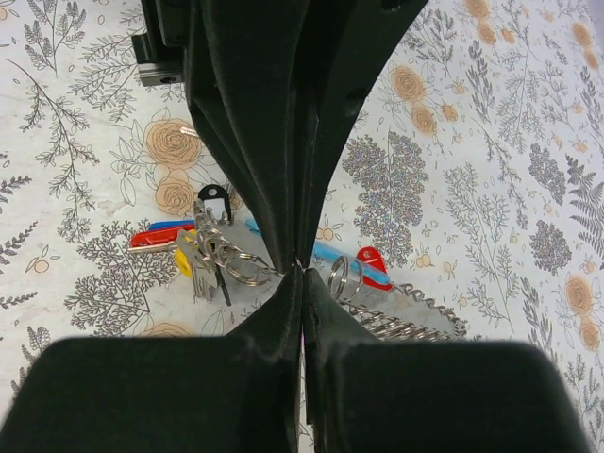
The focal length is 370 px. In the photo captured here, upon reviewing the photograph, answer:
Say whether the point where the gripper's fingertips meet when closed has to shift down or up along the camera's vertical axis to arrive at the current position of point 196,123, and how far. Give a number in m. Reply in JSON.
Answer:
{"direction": "up", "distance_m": 0.063}

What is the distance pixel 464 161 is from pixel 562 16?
335 millimetres

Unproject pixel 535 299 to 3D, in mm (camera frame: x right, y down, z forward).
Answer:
(228, 68, 362)

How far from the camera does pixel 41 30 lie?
25.0cm

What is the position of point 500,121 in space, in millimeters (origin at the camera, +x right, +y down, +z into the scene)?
(217, -122, 408)

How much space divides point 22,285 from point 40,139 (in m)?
0.09

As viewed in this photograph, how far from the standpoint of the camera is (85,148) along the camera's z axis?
9.56 inches

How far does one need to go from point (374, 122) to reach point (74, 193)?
0.814 ft

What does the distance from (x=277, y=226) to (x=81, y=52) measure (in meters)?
0.23

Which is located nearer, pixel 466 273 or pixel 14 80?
pixel 14 80

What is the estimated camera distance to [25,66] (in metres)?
0.24

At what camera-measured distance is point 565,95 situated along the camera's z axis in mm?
468

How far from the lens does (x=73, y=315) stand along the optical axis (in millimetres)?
218

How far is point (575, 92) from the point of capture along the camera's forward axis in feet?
1.57

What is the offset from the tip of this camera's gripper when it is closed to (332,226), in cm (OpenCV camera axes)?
(2.3, -2.2, 14.8)

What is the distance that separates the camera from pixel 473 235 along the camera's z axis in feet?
1.15

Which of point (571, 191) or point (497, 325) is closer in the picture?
point (497, 325)

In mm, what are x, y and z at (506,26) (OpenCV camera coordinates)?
(251, -255, 456)

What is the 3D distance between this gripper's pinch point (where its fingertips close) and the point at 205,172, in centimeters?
15.3

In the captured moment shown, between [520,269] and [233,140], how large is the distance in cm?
33.9

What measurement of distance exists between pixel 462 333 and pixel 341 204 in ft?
0.50

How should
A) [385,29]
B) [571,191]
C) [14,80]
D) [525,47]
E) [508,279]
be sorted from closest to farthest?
[385,29] < [14,80] < [508,279] < [571,191] < [525,47]

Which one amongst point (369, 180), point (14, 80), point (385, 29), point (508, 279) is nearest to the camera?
point (385, 29)

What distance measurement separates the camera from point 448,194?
13.87 inches

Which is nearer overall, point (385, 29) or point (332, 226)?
point (385, 29)

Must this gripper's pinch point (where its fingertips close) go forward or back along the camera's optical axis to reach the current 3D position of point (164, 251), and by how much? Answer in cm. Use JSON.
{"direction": "forward", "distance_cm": 9.6}

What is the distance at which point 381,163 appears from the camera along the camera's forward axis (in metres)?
0.33
